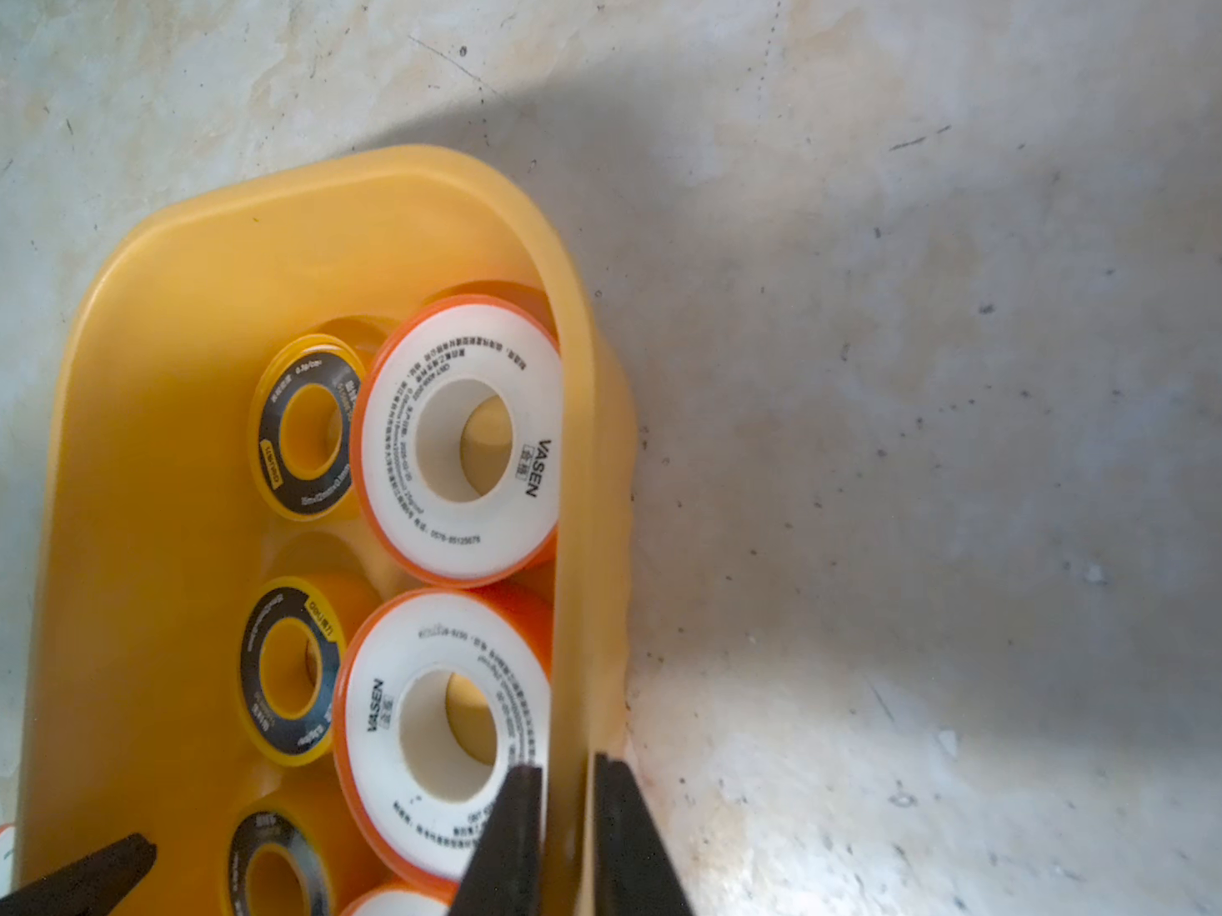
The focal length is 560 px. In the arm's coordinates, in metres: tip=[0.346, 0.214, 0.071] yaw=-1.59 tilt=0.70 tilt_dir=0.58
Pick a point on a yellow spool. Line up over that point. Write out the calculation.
Yellow spool: pixel (308, 613)
Going straight down, the gripper lands at: (648, 702)
Error right in the picture ≈ -0.097 m
Error up in the picture ≈ 0.018 m
Picture right, in the arm's axes = (cos(yaw), sin(yaw)) = (cos(-1.59), sin(-1.59)) = (-0.019, -1.000)
Picture up, in the arm's axes = (-sin(yaw), cos(yaw)) = (1.000, -0.019)
Move = error right × picture right + error up × picture up = -0.097 × (-0.019, -1.000) + 0.018 × (1.000, -0.019) = (0.020, 0.097) m
Goal = tip + move = (0.346, 0.214) + (0.020, 0.097) = (0.366, 0.311) m
Distance to move = √(0.020² + 0.097²) = 0.099 m
Lined up before moving (within 0.02 m)? 0.099 ≥ 0.02, so no
